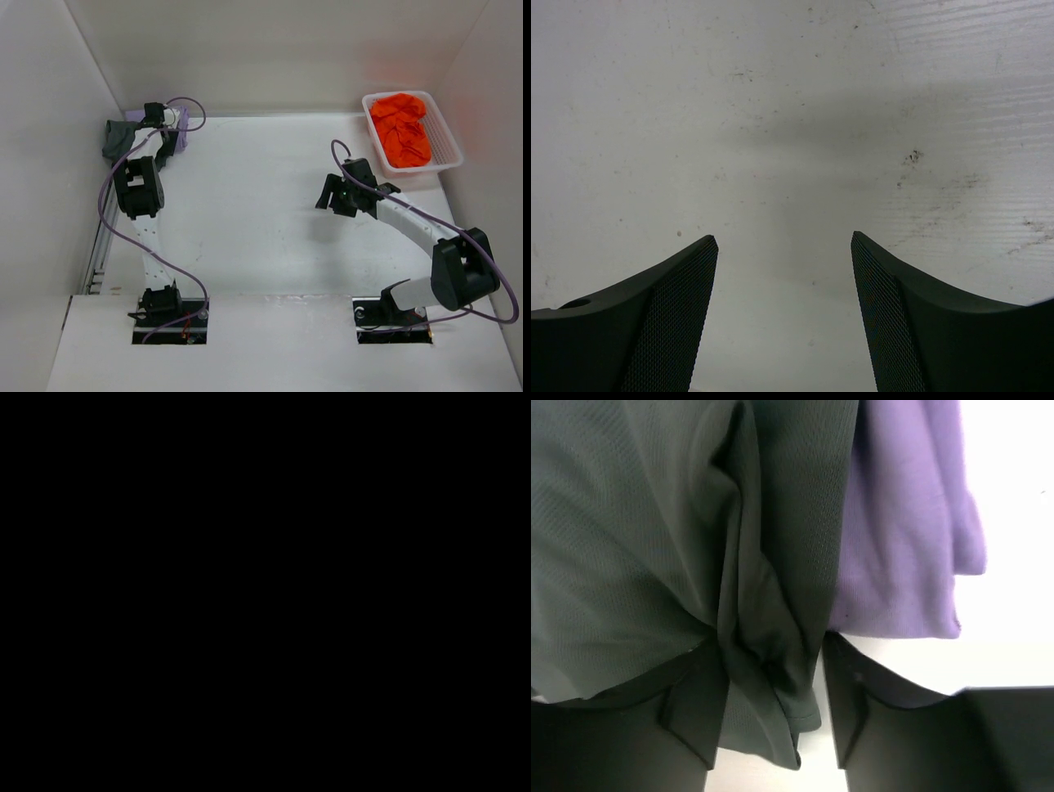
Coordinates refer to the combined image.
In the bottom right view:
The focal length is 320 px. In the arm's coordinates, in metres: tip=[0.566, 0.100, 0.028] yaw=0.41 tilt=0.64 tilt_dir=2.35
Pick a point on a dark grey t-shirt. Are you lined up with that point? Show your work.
Dark grey t-shirt: pixel (768, 645)
Where the gripper would land, going straight down: (776, 636)
Offset right in the image ≈ 0.004 m
Offset up in the image ≈ 0.006 m (measured parallel to the ground, though from here the point appears below the landing spot)
Image right, in the arm's axes = (cos(yaw), sin(yaw)) = (cos(0.41), sin(0.41)) = (0.917, 0.399)
Image up, in the arm's axes = (-sin(yaw), cos(yaw)) = (-0.399, 0.917)
Move = offset right · image right + offset up · image up = 0.004 · (0.917, 0.399) + 0.006 · (-0.399, 0.917) = (0.001, 0.007) m
New position = tip + move = (0.566, 0.100) + (0.001, 0.007) = (0.567, 0.107) m
Distance to move = √(0.001² + 0.007²) = 0.007 m
Lined up (within 0.02 m)? 0.007 < 0.02, so yes
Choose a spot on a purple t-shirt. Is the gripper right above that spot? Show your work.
Purple t-shirt: pixel (907, 547)
Where the gripper would land, going straight down: (776, 636)
Offset right in the image ≈ 0.052 m
Offset up in the image ≈ 0.045 m
Image right, in the arm's axes = (cos(yaw), sin(yaw)) = (cos(0.41), sin(0.41)) = (0.917, 0.399)
Image up, in the arm's axes = (-sin(yaw), cos(yaw)) = (-0.399, 0.917)
Move = offset right · image right + offset up · image up = 0.052 · (0.917, 0.399) + 0.045 · (-0.399, 0.917) = (0.030, 0.062) m
New position = tip + move = (0.566, 0.100) + (0.030, 0.062) = (0.596, 0.162) m
Distance to move = √(0.030² + 0.062²) = 0.069 m
Lined up (within 0.02 m)? 0.069 ≥ 0.02, so no
